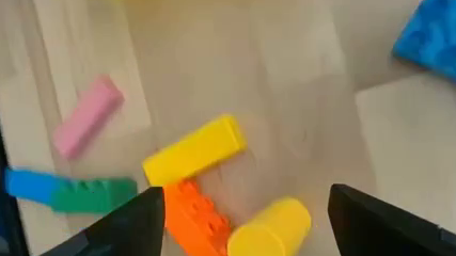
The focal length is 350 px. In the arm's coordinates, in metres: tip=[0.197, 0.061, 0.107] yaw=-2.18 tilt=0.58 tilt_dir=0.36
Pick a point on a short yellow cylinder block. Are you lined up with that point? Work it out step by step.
Short yellow cylinder block: pixel (269, 239)
Spot straight below the gripper: (320, 171)
Gap right in the image: about -0.009 m
Gap up in the image: about -0.025 m
Image right, in the arm's axes = (cos(yaw), sin(yaw)) = (cos(-2.18), sin(-2.18)) = (-0.572, -0.820)
Image up, in the arm's axes = (-sin(yaw), cos(yaw)) = (0.820, -0.572)
Move = gap right * image right + gap up * image up = -0.009 * (-0.572, -0.820) + (-0.025) * (0.820, -0.572) = (-0.015, 0.022) m
Target = tip + move = (0.197, 0.061) + (-0.015, 0.022) = (0.182, 0.083) m
Length of the move = sqrt((-0.015)^2 + 0.022^2) = 0.027 m
Lined up (within 0.02 m)? 0.027 >= 0.02, so no
